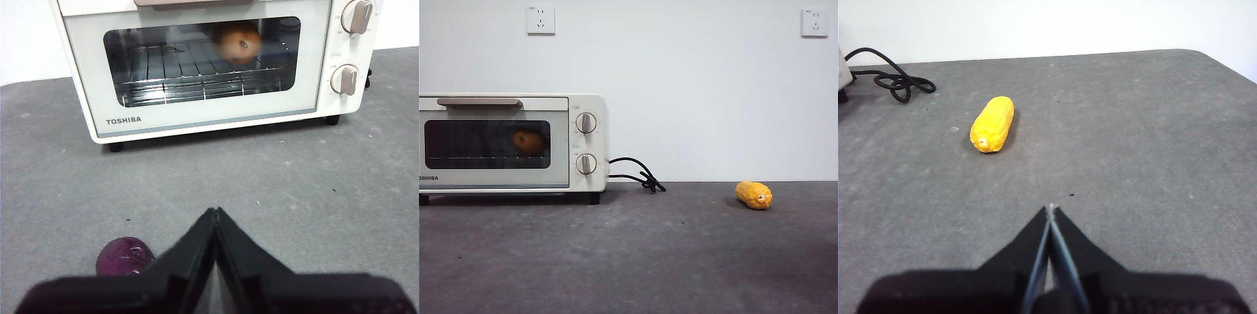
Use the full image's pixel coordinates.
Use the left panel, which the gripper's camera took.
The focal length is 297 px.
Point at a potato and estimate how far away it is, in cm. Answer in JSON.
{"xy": [237, 42], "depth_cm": 34.5}
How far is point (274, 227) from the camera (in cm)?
28.1
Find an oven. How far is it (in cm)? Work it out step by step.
Location: (216, 111)
Endpoints: (72, 75), (368, 75)
Size in the image = 368 - 72 = 296 px
True size ~ 36.2 cm
Distance = focal length * true size / size in the image = 297 * 36.2 / 296 = 36.3 cm
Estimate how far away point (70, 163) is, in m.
0.395
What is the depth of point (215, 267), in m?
0.130
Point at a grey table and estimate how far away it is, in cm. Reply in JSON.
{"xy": [314, 189], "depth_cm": 32.4}
